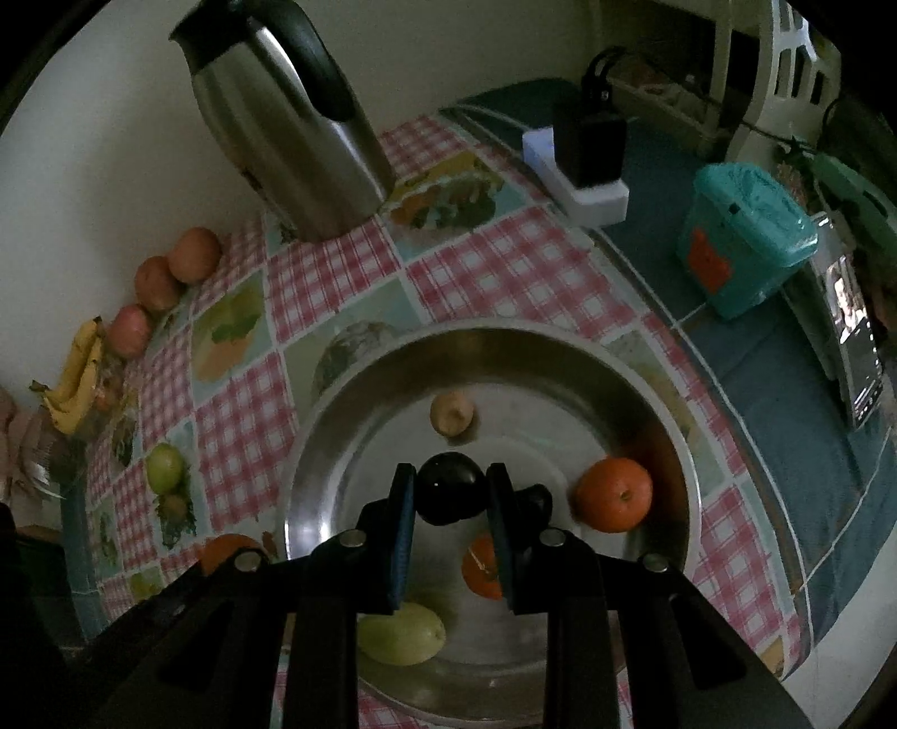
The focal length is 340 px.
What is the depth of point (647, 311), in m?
0.198
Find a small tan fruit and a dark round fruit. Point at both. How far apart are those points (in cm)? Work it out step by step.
Small tan fruit: at (451, 412), depth ≈ 18.8 cm
Dark round fruit: at (449, 488), depth ≈ 11.3 cm
Gap across the image ≈ 2.0 cm
Depth gap = 18.8 − 11.3 = 7.5 cm
Straight-line distance = √(gap across the image² + depth gap²) = √(2.0² + 7.5²) = 7.8 cm
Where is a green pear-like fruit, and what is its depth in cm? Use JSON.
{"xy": [401, 633], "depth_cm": 14.2}
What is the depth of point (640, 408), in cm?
15.6
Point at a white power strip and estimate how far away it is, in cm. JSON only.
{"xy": [598, 203], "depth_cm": 20.7}
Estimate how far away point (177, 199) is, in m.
0.291
